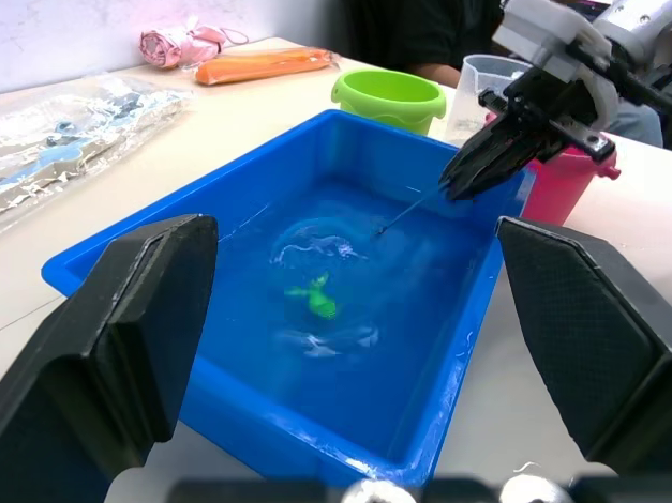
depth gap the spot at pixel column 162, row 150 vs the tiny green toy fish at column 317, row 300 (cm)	19.0
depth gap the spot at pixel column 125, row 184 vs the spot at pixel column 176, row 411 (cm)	34.1
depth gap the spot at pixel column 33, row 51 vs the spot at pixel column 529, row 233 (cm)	48.5
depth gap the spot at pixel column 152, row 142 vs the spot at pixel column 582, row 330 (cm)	42.2
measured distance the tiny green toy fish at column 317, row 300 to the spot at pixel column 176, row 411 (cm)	21.6
